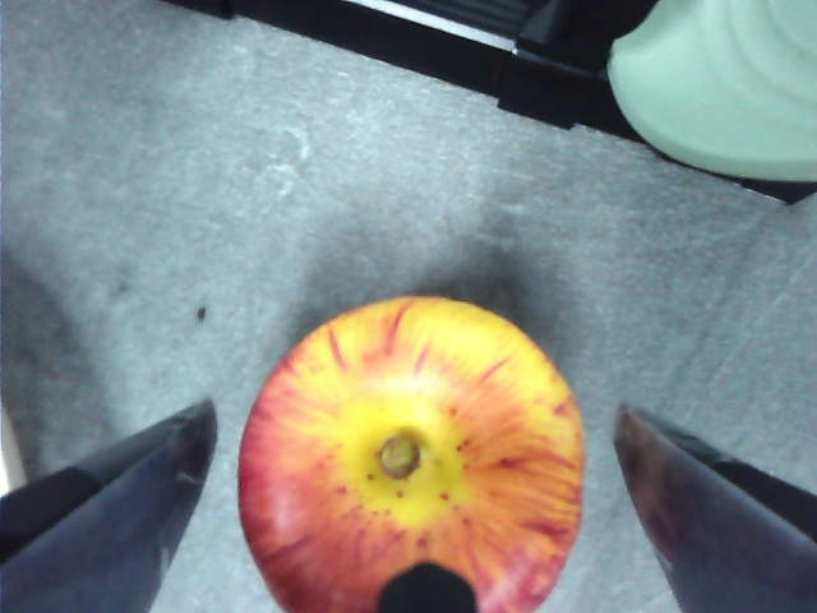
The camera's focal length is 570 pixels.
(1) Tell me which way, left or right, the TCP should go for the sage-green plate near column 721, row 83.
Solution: Right.
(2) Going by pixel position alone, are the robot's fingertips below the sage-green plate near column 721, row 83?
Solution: Yes.
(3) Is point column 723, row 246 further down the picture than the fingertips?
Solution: No.
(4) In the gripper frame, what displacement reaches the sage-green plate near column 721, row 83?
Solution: 64 mm right; 72 mm up; 15 mm forward.
